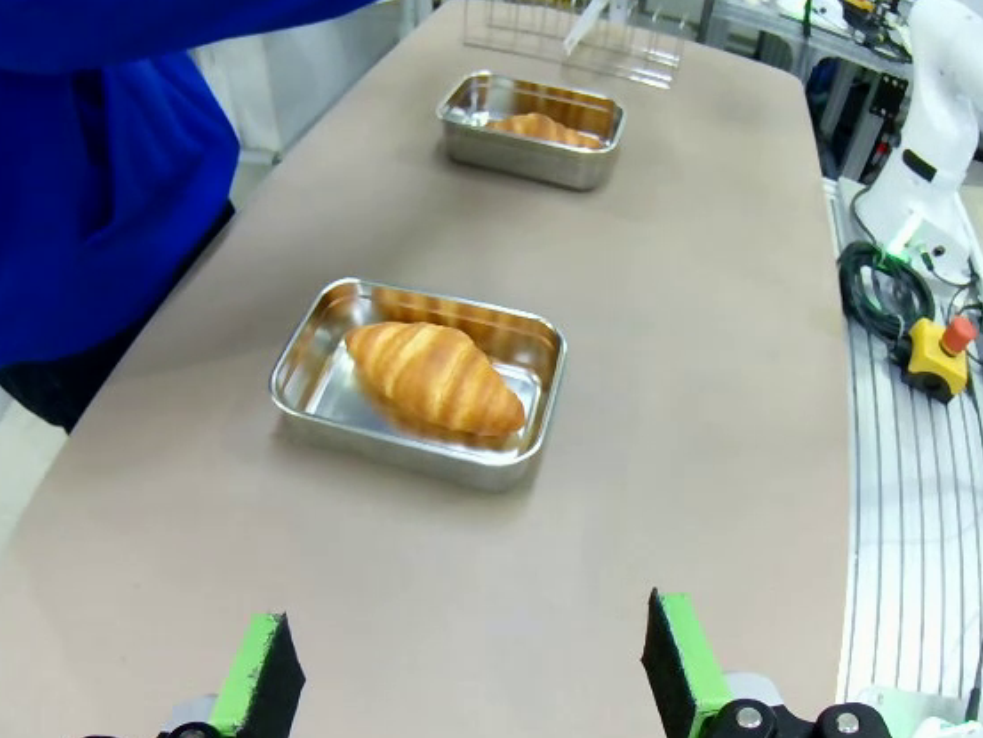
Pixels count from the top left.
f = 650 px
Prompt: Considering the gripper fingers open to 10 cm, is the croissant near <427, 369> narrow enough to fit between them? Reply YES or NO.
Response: YES

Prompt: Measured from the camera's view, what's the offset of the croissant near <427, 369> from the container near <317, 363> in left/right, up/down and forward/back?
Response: Right: 8.4 cm; down: 0.8 cm; back: 3.7 cm

